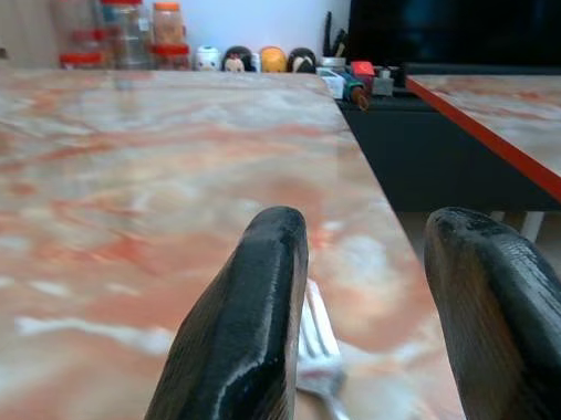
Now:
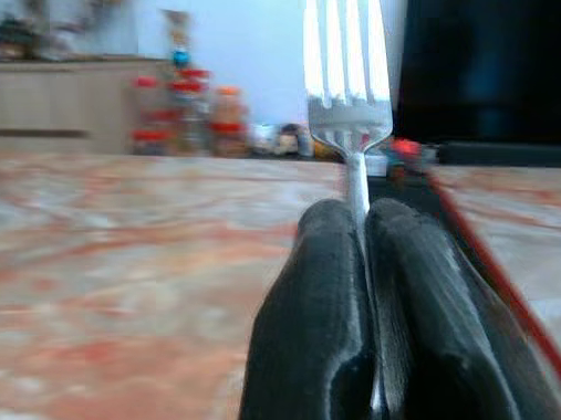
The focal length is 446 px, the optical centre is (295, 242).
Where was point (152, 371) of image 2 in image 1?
[202, 265]
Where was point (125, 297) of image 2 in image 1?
[133, 196]
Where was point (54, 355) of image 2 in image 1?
[70, 257]
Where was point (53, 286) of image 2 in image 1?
[36, 190]
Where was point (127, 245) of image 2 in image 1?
[111, 148]
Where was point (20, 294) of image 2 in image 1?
out of view
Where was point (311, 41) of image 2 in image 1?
out of view
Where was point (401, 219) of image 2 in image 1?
on the gripper
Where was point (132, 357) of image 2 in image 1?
[171, 252]
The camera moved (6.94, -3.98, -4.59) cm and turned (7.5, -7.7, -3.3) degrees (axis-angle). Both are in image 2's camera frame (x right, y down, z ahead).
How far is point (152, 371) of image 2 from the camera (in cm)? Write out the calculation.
Match in image 1: (202, 265)
Lens distortion: small
With the camera's turn undone = (202, 265) rotated by (-7.5, 7.7, 3.3) degrees = (260, 320)
Disparity in x = 260 - 152 = 108 px
Pixels from centre = 260 - 295 = -35 px
Depth = (focal length * move right - pixels from centre * move ahead) / disparity = (446 * 6.94 - (-35) * (-4.59)) / 108 = (3095.24 - 160.65) / 108 = 2934.59 / 108 = 27.2 cm
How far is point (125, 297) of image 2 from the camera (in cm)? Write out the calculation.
Match in image 1: (133, 196)
Lens distortion: small
With the camera's turn undone = (133, 196) rotated by (-7.5, 7.7, 3.3) degrees = (200, 248)
Disparity in x = 200 - 125 = 75 px
Pixels from centre = 200 - 295 = -95 px
Depth = (focal length * move right - pixels from centre * move ahead) / disparity = (446 * 6.94 - (-95) * (-4.59)) / 75 = (3095.24 - 436.05) / 75 = 2659.19 / 75 = 35.5 cm
